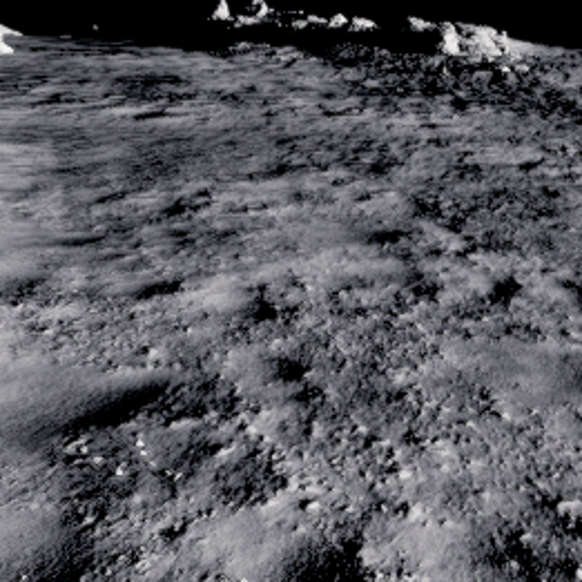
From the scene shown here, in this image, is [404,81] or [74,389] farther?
[404,81]

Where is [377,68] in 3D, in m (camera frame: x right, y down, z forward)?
(4.91, -12.60, 38.41)

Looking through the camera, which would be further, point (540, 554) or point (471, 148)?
point (471, 148)

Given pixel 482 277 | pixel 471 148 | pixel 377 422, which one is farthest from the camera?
pixel 471 148

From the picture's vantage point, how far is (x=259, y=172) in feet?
42.3

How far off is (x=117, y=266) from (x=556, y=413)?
15.1ft

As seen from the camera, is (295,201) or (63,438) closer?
(63,438)

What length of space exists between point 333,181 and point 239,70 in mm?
22775

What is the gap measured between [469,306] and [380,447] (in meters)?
3.46

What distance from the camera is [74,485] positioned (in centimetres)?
390

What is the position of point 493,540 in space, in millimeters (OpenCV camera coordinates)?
(1034, 1225, 3790)

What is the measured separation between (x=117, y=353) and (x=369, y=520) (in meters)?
2.50

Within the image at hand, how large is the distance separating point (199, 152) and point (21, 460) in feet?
35.3

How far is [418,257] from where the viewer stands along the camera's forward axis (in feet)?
29.8

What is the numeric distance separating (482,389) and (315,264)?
315 centimetres

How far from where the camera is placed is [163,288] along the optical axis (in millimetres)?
7068

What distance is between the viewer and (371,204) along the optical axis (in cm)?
1177

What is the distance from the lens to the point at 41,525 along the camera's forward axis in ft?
11.7

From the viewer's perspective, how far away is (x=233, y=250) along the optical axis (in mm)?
8573

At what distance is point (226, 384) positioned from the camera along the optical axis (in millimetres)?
5226

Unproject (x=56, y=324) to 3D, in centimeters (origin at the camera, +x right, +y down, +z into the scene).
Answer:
(-185, 22, 594)

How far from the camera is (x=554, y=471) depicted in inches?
177

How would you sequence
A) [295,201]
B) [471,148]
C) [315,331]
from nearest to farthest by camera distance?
[315,331], [295,201], [471,148]
